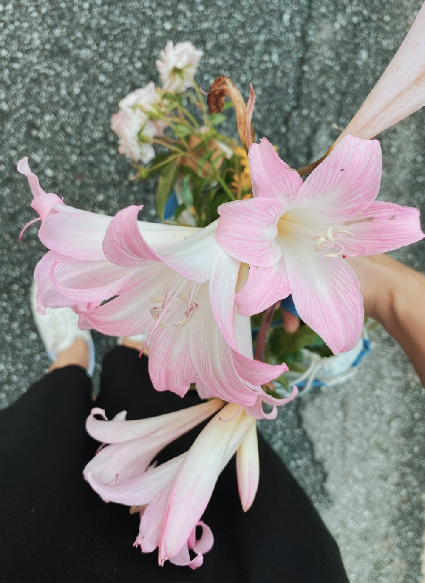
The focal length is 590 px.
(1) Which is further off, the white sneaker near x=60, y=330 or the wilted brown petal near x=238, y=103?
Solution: the white sneaker
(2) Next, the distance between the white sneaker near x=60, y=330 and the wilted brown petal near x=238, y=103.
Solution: 546 millimetres
